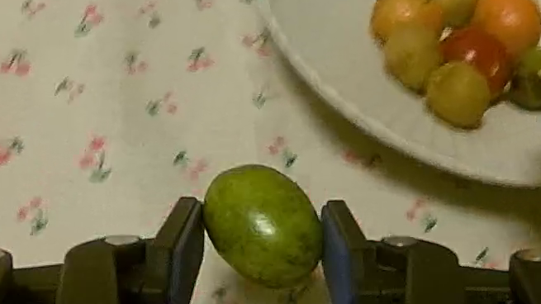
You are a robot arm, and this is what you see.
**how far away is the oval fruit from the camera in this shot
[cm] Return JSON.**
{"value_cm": 14.0}

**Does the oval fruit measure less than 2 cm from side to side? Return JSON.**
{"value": false}

